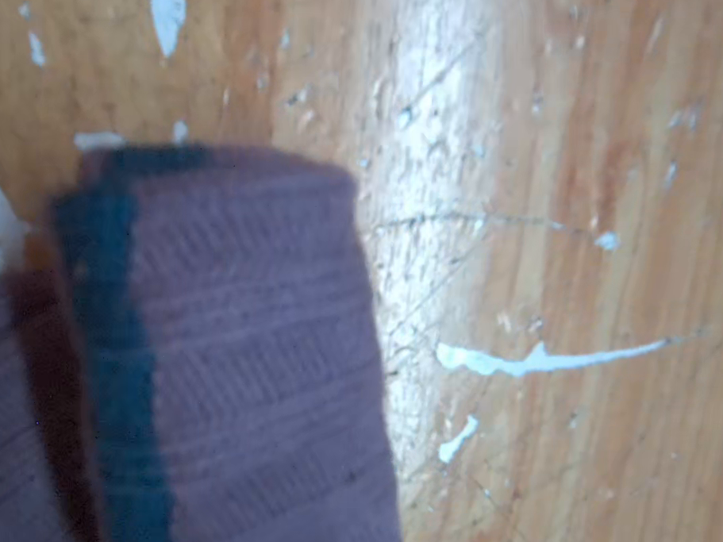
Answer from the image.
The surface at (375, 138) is 0.0 inches above the table.
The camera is 3.5 inches above the table.
